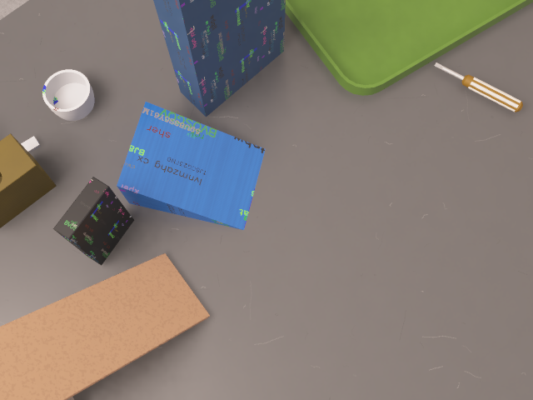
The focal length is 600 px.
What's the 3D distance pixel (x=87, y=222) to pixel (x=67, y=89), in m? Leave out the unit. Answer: 0.224
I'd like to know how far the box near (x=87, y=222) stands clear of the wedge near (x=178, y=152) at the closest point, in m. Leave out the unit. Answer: 0.013
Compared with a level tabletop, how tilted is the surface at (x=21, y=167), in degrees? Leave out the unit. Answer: 0
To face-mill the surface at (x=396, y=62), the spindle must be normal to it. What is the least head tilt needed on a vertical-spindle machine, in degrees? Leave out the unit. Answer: 0
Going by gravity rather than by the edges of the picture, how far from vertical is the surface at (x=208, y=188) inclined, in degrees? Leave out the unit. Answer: 67
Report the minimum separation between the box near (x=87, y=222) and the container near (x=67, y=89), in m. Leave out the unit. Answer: 0.124
